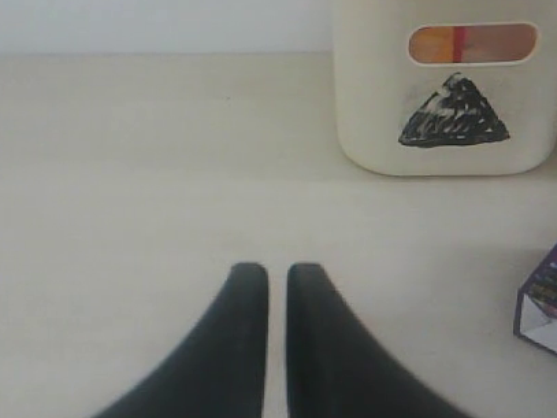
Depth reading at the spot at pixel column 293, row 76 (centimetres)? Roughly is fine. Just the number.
64

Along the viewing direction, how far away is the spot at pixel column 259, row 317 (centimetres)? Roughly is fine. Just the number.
10

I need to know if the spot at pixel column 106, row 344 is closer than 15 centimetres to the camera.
no

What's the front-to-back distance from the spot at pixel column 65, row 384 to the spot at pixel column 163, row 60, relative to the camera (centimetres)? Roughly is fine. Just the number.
33

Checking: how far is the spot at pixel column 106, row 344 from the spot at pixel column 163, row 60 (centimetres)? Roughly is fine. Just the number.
38

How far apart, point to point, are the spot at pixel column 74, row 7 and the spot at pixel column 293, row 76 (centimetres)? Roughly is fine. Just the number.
23

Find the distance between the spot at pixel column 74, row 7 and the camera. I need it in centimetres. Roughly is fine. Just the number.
67

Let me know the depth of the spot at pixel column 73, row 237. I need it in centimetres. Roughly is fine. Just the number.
45

